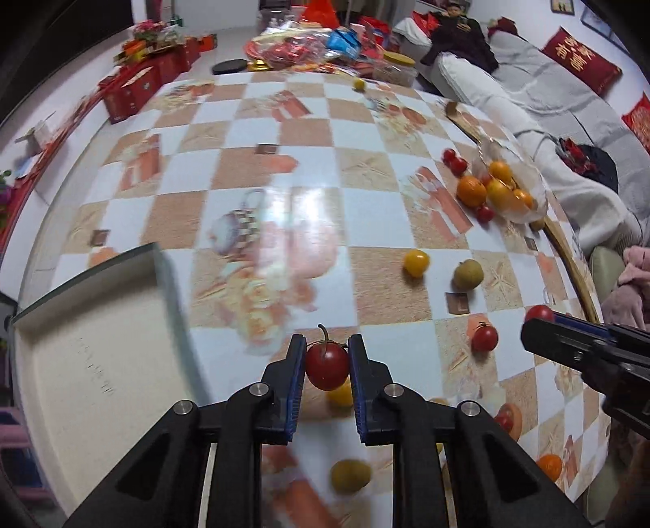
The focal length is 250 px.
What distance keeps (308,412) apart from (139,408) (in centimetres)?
12.5

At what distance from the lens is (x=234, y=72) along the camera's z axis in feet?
1.349

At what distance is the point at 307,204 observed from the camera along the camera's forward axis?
8.53 inches

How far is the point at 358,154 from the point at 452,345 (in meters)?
0.218

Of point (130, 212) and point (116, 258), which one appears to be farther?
point (130, 212)

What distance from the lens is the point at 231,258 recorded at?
0.187 meters

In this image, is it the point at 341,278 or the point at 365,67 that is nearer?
the point at 341,278

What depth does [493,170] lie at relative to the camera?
0.261m

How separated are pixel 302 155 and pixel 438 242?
165 millimetres

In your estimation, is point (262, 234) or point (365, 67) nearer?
point (262, 234)

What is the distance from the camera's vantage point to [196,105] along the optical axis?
0.898ft

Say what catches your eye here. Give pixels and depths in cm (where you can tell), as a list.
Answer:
- open cream box (89, 366)
- red stemmed cherry tomato (327, 364): 10.7 cm

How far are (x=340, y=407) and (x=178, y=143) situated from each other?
0.326 metres

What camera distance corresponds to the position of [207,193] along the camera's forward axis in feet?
0.688

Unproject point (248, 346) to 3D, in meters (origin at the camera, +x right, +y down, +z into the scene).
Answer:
(-0.055, 0.048, 0.162)

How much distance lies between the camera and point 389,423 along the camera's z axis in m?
0.067

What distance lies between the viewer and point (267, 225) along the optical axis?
20.3 centimetres

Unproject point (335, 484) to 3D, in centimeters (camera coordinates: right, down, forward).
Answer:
(0.5, 13.0, 11.8)
